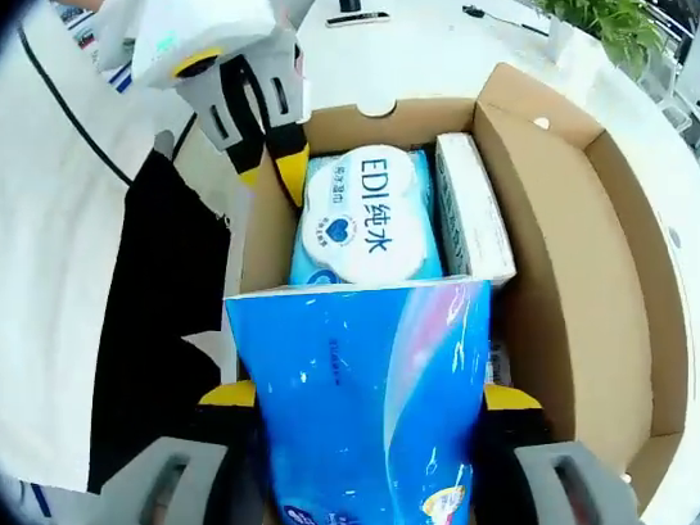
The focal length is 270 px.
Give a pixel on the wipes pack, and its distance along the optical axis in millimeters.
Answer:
(365, 221), 163 millimeters

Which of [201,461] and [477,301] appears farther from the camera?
[477,301]

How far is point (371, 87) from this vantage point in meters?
0.326

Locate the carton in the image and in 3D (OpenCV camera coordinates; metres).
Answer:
(474,215), at (0.075, -0.029, 0.151)

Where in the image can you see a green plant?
(596,3)

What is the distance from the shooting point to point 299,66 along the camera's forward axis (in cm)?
13.6

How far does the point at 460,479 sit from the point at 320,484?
5.4 cm

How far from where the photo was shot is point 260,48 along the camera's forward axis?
0.118m

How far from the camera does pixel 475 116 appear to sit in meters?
0.166

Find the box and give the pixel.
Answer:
(570, 234)

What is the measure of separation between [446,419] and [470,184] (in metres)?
0.141

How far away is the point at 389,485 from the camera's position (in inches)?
2.92

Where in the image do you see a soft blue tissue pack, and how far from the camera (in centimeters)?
(365,413), 7.8 centimeters

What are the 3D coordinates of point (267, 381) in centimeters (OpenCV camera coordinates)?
(-2.8, 4.1, 8.3)

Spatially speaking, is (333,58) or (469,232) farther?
(333,58)

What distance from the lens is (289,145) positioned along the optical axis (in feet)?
0.544

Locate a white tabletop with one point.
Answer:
[442, 40]

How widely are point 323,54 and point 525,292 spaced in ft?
1.697

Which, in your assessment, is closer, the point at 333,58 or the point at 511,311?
the point at 511,311

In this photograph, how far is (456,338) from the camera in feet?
0.261

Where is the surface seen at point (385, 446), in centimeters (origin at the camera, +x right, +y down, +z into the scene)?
(1.2, 6.2, 7.6)

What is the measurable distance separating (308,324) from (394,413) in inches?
1.59

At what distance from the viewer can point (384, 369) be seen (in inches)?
3.07
